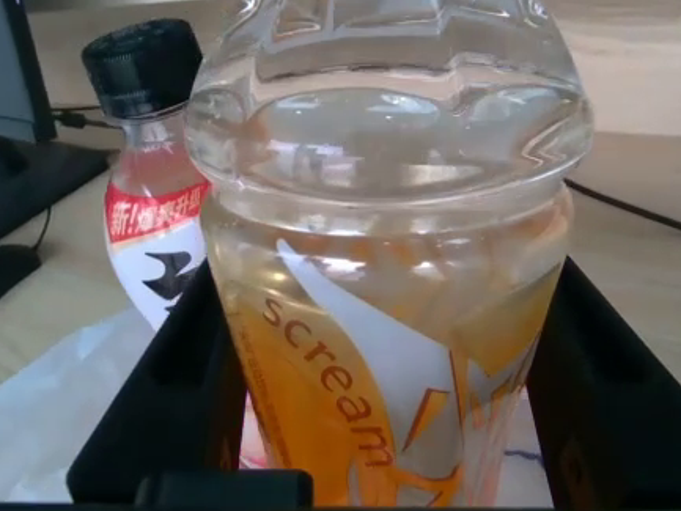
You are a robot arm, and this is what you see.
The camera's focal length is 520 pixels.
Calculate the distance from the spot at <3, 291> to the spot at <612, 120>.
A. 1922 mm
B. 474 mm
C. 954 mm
B
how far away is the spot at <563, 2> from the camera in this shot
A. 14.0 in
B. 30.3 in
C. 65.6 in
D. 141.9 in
A
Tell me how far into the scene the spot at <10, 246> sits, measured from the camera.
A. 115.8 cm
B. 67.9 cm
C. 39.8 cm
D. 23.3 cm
C
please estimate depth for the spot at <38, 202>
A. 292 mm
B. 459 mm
B
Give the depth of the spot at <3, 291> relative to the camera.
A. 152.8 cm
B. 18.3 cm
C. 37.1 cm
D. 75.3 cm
C
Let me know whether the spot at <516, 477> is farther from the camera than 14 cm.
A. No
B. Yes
B
